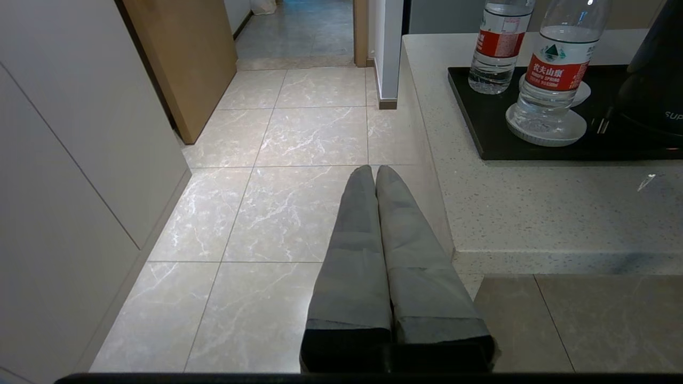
Which is the closer of the two, the spot at pixel 217,357 or the spot at pixel 219,61?
Answer: the spot at pixel 217,357
Need the farther of the spot at pixel 88,70 and the spot at pixel 171,137 from the camera.
Answer: the spot at pixel 171,137
Any idea how far the spot at pixel 633,268 is from the spot at pixel 88,70? [inches] Roughly is fine. Spell it out.
Answer: fifty-seven inches
Relative to the spot at pixel 635,354, how far back does the spot at pixel 148,97 sit? [inches] Roughly is fine. Spell it out.
Answer: sixteen inches
Range to the spot at pixel 633,268? [inches] Roughly is fine. Spell it out.
Answer: fourteen inches
Please give distance of the spot at pixel 148,97 from the spot at pixel 217,357. [inches] Roughly is fine. Spell it out.
Answer: forty-three inches
